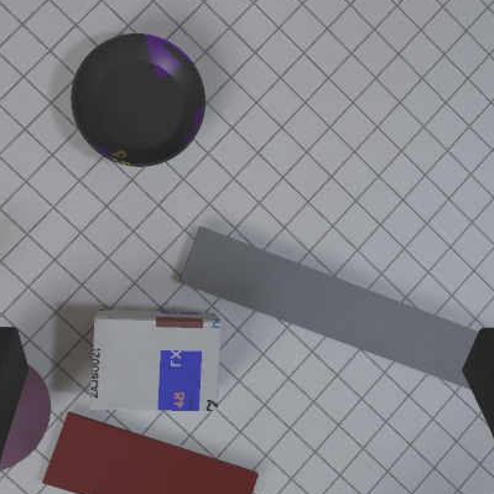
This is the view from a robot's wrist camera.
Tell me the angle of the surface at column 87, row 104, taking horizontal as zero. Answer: roughly 44°
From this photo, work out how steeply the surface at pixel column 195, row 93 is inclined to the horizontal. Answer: roughly 51°
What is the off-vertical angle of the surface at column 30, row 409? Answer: roughly 36°
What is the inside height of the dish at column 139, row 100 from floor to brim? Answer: roughly 1 cm
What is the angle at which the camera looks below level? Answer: roughly 78°
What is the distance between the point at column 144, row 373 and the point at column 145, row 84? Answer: roughly 13 cm
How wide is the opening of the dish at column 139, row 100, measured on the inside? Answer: roughly 6 cm
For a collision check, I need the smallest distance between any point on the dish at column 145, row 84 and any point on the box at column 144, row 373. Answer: roughly 6 cm
